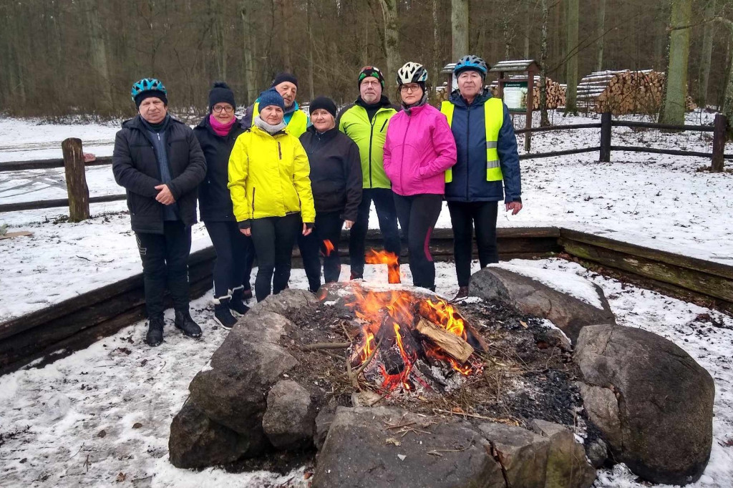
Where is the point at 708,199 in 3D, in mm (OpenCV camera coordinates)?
(5213, -682, 8203)

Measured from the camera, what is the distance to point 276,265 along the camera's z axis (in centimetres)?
484

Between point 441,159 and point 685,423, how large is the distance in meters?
2.51

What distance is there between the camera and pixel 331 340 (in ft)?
11.8

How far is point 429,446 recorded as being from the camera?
2449 millimetres

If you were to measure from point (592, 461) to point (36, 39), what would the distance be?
37.2 metres

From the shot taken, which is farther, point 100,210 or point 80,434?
point 100,210

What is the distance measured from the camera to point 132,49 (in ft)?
90.6

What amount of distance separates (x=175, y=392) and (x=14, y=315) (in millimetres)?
1364

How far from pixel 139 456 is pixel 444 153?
3.07 m

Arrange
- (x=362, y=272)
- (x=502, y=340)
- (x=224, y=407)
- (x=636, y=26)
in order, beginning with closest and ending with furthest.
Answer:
(x=224, y=407), (x=502, y=340), (x=362, y=272), (x=636, y=26)

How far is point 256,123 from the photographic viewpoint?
4.36 metres

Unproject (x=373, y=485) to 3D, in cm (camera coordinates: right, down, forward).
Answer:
(3, 102, 228)

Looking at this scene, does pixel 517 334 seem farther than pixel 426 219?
No

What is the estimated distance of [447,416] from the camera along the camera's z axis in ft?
8.99

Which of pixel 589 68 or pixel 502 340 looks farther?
pixel 589 68

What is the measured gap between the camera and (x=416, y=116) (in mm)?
4484

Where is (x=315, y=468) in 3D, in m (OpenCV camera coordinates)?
(-0.25, 1.11, 2.66)

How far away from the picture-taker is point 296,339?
3549 mm

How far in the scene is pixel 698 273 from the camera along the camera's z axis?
4895mm

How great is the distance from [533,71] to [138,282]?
35.6 feet

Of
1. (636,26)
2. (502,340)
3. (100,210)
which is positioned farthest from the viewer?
(636,26)

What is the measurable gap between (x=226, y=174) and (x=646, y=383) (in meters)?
3.59
